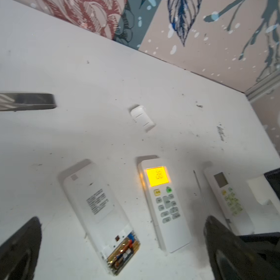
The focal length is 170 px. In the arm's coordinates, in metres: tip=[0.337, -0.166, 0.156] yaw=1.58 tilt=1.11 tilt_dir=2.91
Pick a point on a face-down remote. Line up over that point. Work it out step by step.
Face-down remote: at (98, 209)
Going straight down, the gripper lands at: (67, 238)
Gap right in the picture: about 0.031 m
Gap up in the picture: about 0.030 m
Picture right, in the arm's axes = (cos(yaw), sin(yaw)) = (cos(1.58), sin(1.58)) = (-0.009, 1.000)
Picture up, in the arm's axes = (-sin(yaw), cos(yaw)) = (-1.000, -0.009)
Move = gap right * picture right + gap up * picture up = 0.031 * (-0.009, 1.000) + 0.030 * (-1.000, -0.009) = (-0.030, 0.031) m
New position = tip + move = (0.337, -0.166) + (-0.030, 0.031) = (0.307, -0.135) m
Distance to move = sqrt((-0.030)^2 + 0.031^2) = 0.043 m
Lined up before moving (within 0.02 m)? 0.043 >= 0.02, so no
